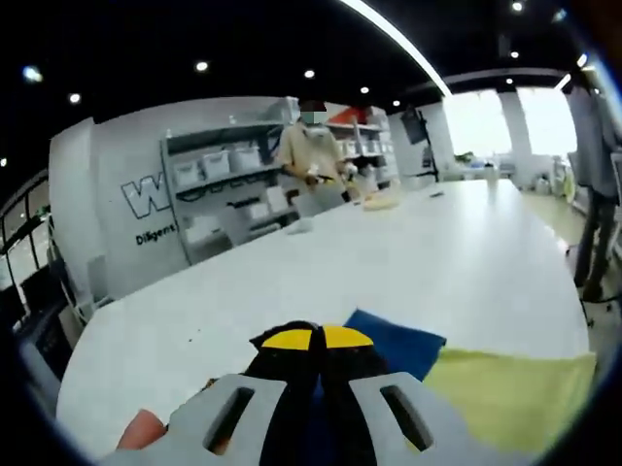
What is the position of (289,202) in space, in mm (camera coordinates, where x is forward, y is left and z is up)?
(2824, 365, 413)

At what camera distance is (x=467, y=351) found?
155mm

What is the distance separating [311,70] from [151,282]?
356.7cm

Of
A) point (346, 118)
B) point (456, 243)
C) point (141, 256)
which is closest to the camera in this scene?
point (456, 243)

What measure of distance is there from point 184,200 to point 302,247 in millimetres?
2103

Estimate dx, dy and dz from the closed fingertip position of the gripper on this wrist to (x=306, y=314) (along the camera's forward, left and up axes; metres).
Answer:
(0.215, 0.013, -0.092)

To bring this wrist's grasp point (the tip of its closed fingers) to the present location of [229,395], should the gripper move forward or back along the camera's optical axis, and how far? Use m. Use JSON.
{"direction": "back", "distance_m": 0.075}

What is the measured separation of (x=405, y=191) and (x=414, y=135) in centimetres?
88.8

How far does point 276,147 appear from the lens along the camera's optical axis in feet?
9.58

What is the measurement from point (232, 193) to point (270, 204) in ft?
2.10

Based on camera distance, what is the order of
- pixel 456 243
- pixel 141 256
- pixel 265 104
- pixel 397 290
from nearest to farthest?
pixel 397 290 < pixel 456 243 < pixel 141 256 < pixel 265 104

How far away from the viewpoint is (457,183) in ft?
4.14

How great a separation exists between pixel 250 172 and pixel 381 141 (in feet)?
10.45

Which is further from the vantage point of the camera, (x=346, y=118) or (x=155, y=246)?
(x=346, y=118)

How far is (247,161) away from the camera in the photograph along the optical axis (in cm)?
203.6

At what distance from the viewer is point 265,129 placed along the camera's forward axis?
93.26 inches

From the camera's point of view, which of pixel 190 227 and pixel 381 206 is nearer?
pixel 381 206

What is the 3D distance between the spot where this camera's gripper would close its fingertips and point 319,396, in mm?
129

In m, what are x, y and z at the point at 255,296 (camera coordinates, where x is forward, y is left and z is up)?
(0.439, 0.137, -0.146)

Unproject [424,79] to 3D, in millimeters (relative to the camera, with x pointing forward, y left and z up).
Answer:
(3413, -2609, 3681)

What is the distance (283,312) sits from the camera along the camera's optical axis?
1.181 ft

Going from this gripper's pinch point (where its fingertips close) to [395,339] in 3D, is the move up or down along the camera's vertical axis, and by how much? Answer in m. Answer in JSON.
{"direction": "down", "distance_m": 0.082}

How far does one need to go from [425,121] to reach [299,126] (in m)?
1.21

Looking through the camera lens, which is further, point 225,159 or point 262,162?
point 262,162

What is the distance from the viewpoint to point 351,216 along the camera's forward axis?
3.303 feet

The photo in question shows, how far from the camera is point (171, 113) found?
184.7 cm

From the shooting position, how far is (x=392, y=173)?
438.3 centimetres
